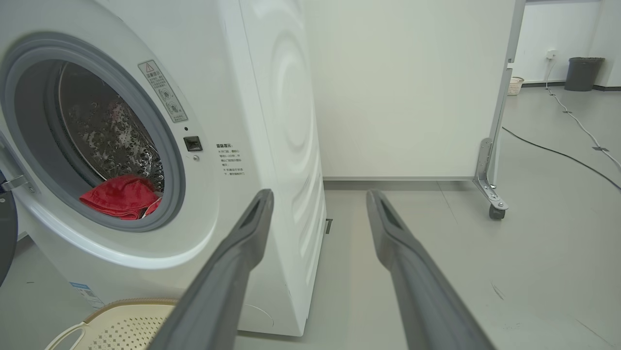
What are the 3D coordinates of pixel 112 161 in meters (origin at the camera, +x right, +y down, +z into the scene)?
(-0.466, -0.072, 0.558)

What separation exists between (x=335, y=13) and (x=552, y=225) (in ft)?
3.246

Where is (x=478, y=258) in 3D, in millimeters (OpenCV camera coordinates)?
(500, 197, 681)

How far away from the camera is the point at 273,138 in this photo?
1.218 ft

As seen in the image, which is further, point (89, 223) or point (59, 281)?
point (59, 281)

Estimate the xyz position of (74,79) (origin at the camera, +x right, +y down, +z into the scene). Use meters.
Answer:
(-0.449, -0.215, 0.437)

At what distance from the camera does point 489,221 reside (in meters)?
0.808

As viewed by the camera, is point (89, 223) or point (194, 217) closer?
point (194, 217)

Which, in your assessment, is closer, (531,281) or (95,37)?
(95,37)

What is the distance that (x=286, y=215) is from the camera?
43.1 centimetres

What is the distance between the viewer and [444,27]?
701mm

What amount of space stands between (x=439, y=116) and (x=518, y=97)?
2.165 metres

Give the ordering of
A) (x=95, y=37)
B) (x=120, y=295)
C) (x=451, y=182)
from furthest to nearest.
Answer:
(x=451, y=182), (x=120, y=295), (x=95, y=37)

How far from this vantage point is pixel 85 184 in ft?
1.566

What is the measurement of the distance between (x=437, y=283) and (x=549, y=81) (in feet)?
12.562

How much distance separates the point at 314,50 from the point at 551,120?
1.865 meters

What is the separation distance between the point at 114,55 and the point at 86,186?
1.065 feet

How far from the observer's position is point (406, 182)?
109.4 cm

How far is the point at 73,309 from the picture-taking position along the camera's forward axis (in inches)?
26.63

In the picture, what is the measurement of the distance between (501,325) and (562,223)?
0.513 meters

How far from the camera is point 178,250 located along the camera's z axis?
0.459 meters

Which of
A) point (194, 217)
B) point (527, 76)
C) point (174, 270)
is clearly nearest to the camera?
point (194, 217)

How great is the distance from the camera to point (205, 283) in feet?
0.216
